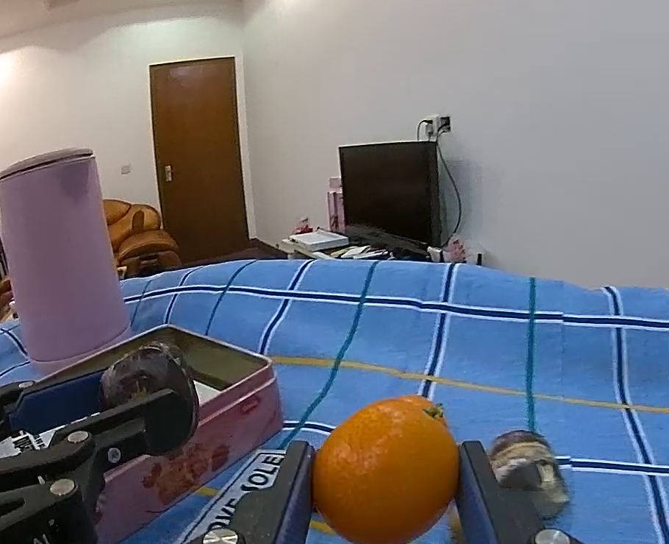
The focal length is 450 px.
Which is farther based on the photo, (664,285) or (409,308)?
(664,285)

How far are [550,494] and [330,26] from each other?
2.901 meters

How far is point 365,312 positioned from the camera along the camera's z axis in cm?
40.9

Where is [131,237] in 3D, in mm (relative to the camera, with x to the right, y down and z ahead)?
(-1696, -331, 3521)

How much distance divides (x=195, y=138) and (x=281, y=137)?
1190mm

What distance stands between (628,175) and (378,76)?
143.4 cm

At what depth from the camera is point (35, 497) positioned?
0.083 m

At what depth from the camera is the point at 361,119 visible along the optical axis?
2.410 metres

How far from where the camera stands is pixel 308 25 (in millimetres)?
2810

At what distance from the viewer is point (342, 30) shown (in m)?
2.433

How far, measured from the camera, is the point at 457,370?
33.8 cm

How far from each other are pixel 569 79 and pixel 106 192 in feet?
12.972

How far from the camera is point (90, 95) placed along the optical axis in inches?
144.42

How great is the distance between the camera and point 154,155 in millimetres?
4068

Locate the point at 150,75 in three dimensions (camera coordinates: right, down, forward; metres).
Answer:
(-1.823, -1.965, 3.891)

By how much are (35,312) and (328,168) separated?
256.9 cm

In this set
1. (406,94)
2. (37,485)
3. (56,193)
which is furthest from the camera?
(406,94)

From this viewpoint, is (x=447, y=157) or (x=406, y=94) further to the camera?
(x=406, y=94)

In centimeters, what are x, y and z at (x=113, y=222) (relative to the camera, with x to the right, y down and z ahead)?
(-193.4, -48.2, 362.0)

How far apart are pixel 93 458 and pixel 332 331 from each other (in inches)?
11.78

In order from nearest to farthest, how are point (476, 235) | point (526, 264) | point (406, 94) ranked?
point (526, 264), point (476, 235), point (406, 94)

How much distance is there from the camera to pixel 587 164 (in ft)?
4.083

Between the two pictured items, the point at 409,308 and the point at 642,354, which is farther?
the point at 409,308
